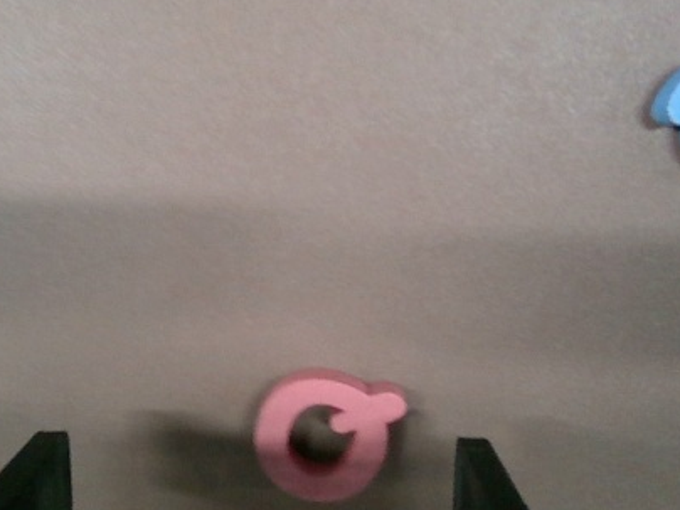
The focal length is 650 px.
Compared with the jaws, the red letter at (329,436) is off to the right.
